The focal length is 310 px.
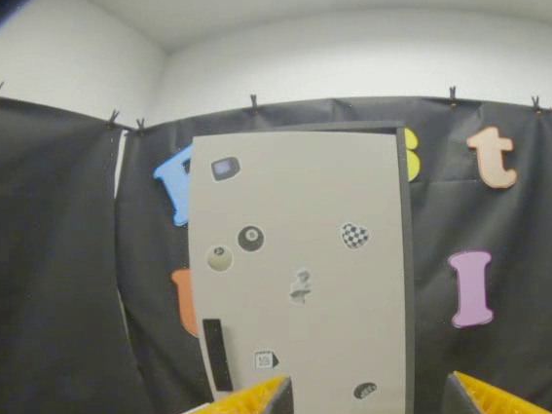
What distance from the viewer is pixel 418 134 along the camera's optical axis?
109.2cm

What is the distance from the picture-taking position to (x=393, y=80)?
1.181m

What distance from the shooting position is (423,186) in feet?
3.446

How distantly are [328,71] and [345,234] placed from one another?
1097 millimetres

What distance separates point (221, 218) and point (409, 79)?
1124 mm

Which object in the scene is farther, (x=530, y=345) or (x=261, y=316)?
(x=530, y=345)

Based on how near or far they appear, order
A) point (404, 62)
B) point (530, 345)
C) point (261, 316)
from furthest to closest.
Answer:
1. point (404, 62)
2. point (530, 345)
3. point (261, 316)

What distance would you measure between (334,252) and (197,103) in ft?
4.211

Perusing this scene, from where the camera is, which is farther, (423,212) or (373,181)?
(423,212)

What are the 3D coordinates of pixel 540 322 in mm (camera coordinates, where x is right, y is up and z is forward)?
(970, -472, 778)

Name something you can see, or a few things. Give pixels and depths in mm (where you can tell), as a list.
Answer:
- shoe cabinet [303, 302]: 474 mm
- black vertical handle [216, 355]

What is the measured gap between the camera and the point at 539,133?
916 mm

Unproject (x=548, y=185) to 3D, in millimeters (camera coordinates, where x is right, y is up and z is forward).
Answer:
(1022, 152, 874)

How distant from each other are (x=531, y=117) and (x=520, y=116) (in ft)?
0.177

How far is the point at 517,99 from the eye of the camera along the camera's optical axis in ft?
3.236

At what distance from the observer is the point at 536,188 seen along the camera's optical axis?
0.893 metres

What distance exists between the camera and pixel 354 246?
494mm

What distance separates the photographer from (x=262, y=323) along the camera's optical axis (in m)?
0.465
